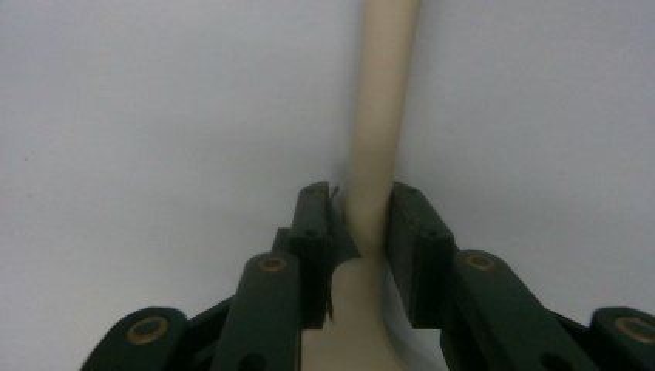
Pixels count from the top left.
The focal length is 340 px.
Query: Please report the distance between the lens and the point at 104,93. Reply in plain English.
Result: From the lens, the point at 104,93 is about 12.6cm away.
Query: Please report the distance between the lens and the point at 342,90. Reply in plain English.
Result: From the lens, the point at 342,90 is about 11.5cm away.
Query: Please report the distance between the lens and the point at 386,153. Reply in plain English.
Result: From the lens, the point at 386,153 is about 9.0cm away.
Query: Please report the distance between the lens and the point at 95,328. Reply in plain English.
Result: From the lens, the point at 95,328 is about 14.2cm away.
